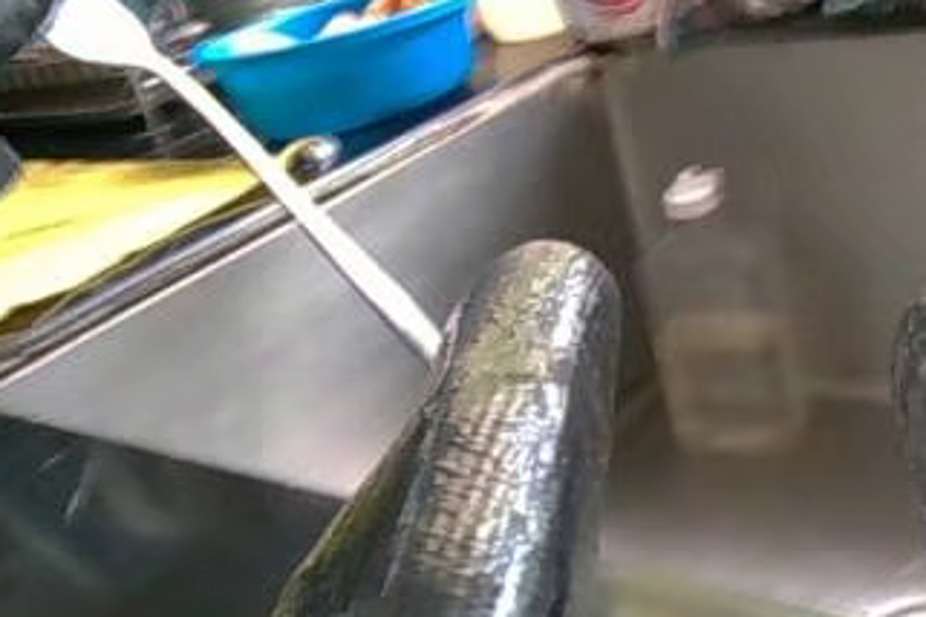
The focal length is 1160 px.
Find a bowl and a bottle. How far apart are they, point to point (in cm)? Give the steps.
Bowl: pixel (295, 82), depth ≈ 58.5 cm
Bottle: pixel (731, 376), depth ≈ 64.0 cm
Difference in the image plane ≈ 27.2 cm
Depth difference = 64.0 − 58.5 = 5.5 cm
Distance = √(difference in the image plane² + depth difference²) = √(27.2² + 5.5²) = 27.8 cm
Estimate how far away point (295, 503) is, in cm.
25.8
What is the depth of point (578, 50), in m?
0.68
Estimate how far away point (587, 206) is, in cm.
67.5
